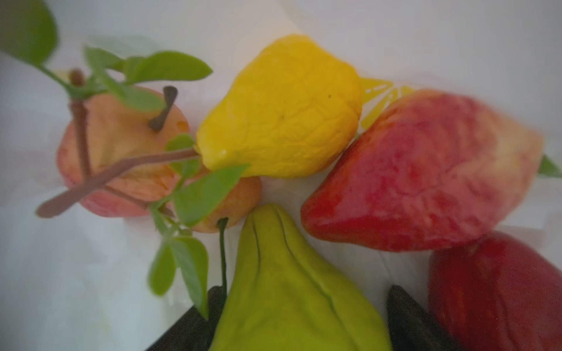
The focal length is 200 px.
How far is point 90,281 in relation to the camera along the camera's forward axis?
0.408ft

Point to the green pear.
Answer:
[283, 258]

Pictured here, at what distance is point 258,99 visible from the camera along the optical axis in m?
0.06

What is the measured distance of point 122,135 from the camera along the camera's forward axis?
0.07 metres

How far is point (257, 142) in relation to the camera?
6.4cm

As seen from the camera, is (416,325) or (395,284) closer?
(416,325)

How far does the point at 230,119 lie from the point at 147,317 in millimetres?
125

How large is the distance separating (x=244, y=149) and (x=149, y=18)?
0.15 metres

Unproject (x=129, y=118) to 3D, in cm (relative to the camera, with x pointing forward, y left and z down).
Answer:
(7.5, 6.2, -2.2)

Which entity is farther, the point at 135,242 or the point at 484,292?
the point at 135,242

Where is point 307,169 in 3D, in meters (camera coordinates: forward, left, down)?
(0.075, -0.005, -0.004)

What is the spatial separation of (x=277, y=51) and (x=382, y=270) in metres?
0.10

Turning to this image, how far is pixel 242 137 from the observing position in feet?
0.21

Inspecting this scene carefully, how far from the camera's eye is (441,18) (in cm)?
10.5

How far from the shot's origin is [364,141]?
69mm

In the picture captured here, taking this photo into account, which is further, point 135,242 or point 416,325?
point 135,242

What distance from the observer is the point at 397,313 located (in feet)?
0.26
